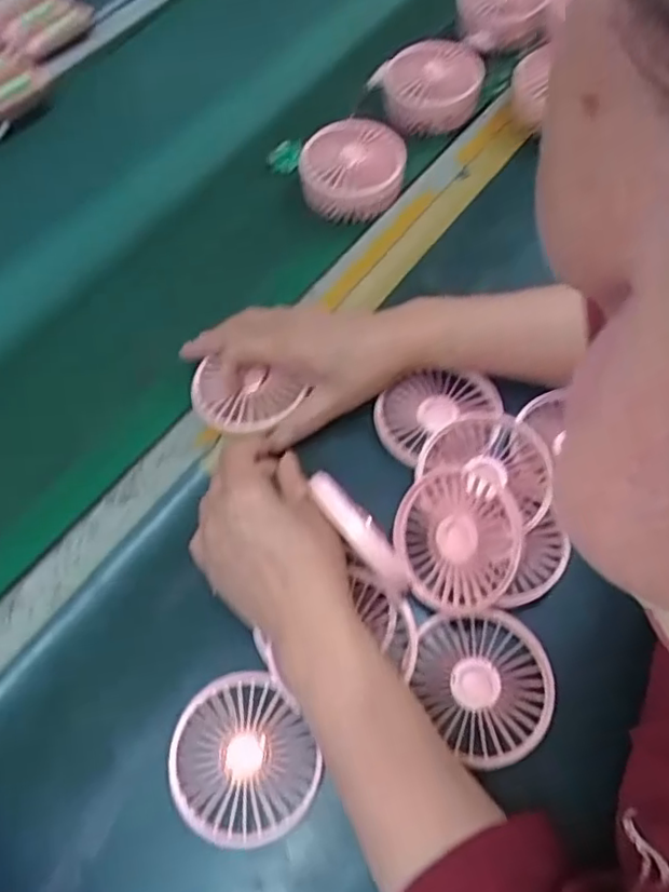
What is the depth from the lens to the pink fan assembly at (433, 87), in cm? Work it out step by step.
Edges: (368, 81), (484, 81)
True size across the line of sight: about 11.0 cm
Apparent size = 484 - 368 = 116 px
Focal length: about 670 px
Distance = focal length * true size / apparent size = 670 * 11.0 / 116 = 63.5 cm
